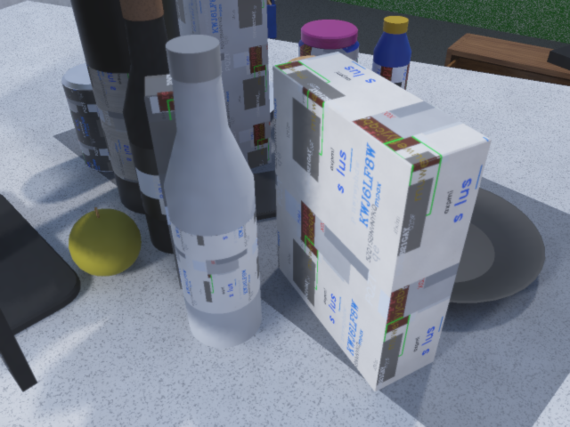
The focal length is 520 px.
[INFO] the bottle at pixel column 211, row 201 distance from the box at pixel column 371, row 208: 0.099 meters.
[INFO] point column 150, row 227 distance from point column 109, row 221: 0.050 meters.
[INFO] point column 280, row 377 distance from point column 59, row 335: 0.184 meters.
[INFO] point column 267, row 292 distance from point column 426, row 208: 0.208 meters.
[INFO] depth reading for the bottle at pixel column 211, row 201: 0.325 meters.
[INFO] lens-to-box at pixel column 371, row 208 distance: 0.305 meters.
